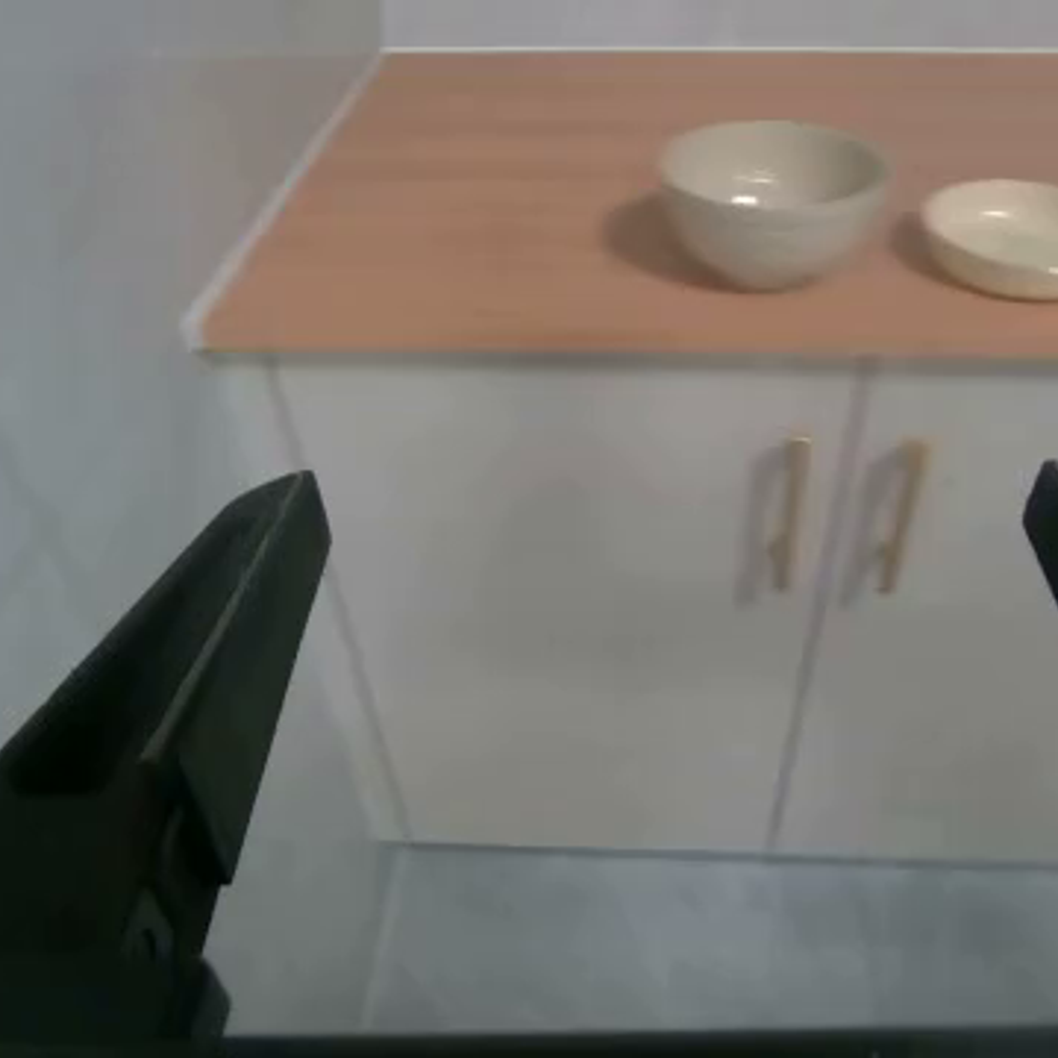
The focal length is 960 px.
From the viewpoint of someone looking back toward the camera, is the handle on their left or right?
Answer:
left
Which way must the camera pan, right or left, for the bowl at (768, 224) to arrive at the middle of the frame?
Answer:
right
